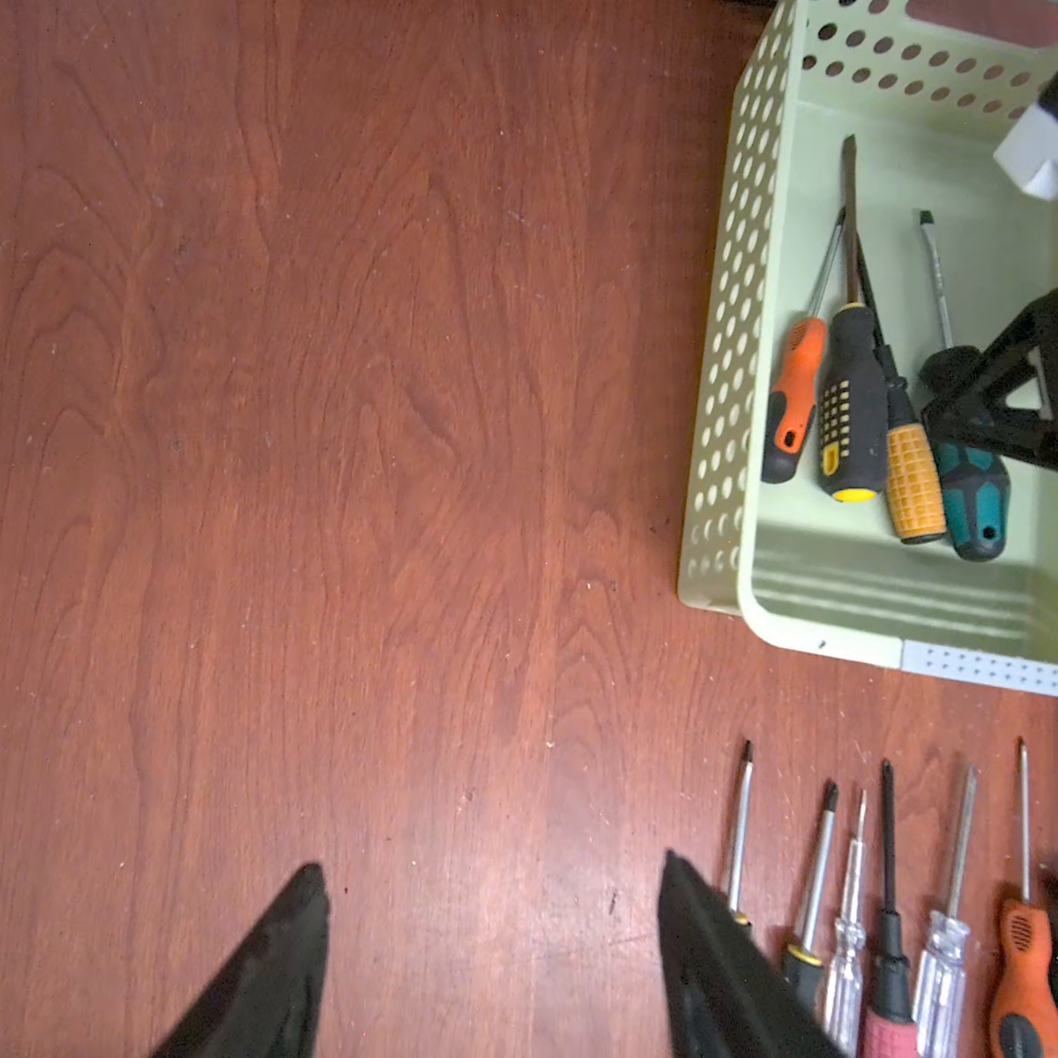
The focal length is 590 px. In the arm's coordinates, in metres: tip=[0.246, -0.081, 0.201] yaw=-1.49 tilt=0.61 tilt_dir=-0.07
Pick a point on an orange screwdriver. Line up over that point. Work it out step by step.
Orange screwdriver: pixel (796, 383)
Going straight down, the gripper lands at: (460, 702)
Error right in the picture ≈ 0.167 m
Error up in the picture ≈ 0.147 m
Picture right, in the arm's axes = (cos(yaw), sin(yaw)) = (cos(-1.49), sin(-1.49)) = (0.081, -0.997)
Picture up, in the arm's axes = (-sin(yaw), cos(yaw)) = (0.997, 0.081)
Move = error right * picture right + error up * picture up = 0.167 * (0.081, -0.997) + 0.147 * (0.997, 0.081) = (0.160, -0.155) m
Target = tip + move = (0.246, -0.081) + (0.160, -0.155) = (0.406, -0.236) m
Length of the move = sqrt(0.160^2 + (-0.155)^2) = 0.223 m
Lined up before the move (within 0.02 m)? 0.223 >= 0.02, so no
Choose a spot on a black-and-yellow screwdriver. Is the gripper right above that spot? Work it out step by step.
Black-and-yellow screwdriver: pixel (849, 380)
Going straight down, the gripper lands at: (460, 702)
Error right in the picture ≈ 0.196 m
Error up in the picture ≈ 0.149 m
Picture right, in the arm's axes = (cos(yaw), sin(yaw)) = (cos(-1.49), sin(-1.49)) = (0.081, -0.997)
Picture up, in the arm's axes = (-sin(yaw), cos(yaw)) = (0.997, 0.081)
Move = error right * picture right + error up * picture up = 0.196 * (0.081, -0.997) + 0.149 * (0.997, 0.081) = (0.164, -0.183) m
Target = tip + move = (0.246, -0.081) + (0.164, -0.183) = (0.410, -0.264) m
Length of the move = sqrt(0.164^2 + (-0.183)^2) = 0.246 m
Lined up (within 0.02 m)? 0.246 >= 0.02, so no
